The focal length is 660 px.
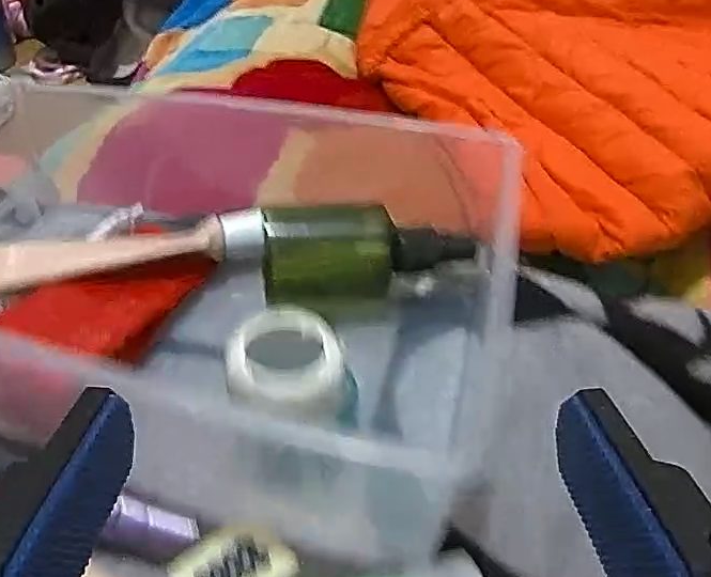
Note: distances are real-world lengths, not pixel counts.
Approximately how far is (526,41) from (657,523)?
51.3cm

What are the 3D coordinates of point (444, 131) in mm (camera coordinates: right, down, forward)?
(37, -64, 266)

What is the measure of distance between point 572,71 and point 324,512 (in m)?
0.43

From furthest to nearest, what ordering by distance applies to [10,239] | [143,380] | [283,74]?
1. [283,74]
2. [10,239]
3. [143,380]

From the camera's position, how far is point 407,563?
19.7 cm

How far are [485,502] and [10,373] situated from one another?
164 millimetres

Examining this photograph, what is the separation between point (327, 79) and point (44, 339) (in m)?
0.42

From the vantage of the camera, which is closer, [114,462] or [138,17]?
[114,462]

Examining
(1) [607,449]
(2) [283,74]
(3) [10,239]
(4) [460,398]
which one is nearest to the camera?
(1) [607,449]

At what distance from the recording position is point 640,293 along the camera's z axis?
495 millimetres

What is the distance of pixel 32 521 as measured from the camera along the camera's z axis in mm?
76

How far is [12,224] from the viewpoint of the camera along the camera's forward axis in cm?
31.5

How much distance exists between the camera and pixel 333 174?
290 millimetres

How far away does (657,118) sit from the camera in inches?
17.43

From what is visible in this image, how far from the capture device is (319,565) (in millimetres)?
201

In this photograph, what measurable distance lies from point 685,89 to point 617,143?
0.08 metres

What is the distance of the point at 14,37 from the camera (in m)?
1.06

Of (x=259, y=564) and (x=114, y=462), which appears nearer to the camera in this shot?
(x=114, y=462)

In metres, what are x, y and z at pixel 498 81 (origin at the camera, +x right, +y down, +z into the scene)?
(0.120, -0.170, 0.521)

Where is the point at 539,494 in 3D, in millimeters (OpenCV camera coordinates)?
(65, 74, 223)

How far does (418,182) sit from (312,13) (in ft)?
1.63

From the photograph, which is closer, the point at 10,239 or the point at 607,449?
the point at 607,449

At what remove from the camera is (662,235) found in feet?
1.40
